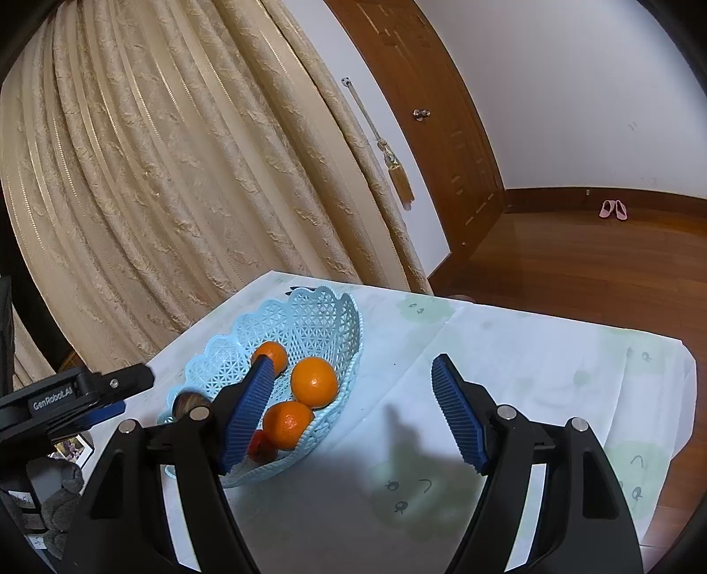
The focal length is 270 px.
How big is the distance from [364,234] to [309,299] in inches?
27.76

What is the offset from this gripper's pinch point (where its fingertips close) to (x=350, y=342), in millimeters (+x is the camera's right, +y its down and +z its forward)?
(-1, 6, 89)

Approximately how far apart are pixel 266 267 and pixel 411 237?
0.750 metres

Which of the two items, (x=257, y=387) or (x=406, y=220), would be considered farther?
(x=406, y=220)

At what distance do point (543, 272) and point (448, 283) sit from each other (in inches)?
22.99

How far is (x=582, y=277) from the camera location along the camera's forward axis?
1.046 m

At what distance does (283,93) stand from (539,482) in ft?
3.402

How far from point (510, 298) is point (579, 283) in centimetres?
41.2

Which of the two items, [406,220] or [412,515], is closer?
[412,515]

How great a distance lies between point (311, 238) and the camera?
898mm

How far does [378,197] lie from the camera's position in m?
0.943

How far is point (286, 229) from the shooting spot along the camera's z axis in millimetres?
840

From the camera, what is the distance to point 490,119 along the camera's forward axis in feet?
5.345

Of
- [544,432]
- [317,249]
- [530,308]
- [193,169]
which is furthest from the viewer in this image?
[530,308]

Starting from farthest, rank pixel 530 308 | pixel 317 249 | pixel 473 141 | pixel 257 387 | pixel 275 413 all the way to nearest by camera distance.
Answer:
1. pixel 473 141
2. pixel 530 308
3. pixel 317 249
4. pixel 275 413
5. pixel 257 387

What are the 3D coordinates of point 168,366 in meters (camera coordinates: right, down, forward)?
(-0.360, 0.152, 0.435)

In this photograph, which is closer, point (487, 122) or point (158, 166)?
point (158, 166)

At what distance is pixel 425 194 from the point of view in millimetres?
1349

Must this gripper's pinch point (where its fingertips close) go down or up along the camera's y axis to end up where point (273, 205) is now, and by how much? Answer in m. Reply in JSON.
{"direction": "up", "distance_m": 0.302}

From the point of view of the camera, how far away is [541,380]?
0.133 meters

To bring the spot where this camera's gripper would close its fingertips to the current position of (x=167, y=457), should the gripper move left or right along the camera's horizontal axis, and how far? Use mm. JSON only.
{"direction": "left", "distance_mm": 57}

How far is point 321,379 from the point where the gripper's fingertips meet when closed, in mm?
73

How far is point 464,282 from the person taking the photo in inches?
59.88

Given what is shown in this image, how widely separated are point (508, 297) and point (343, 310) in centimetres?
130.5

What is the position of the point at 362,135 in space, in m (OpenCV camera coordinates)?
(0.042, -0.550, 0.857)

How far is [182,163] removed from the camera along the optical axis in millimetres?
654

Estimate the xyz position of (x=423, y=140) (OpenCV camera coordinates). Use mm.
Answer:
(405, -829, 1310)
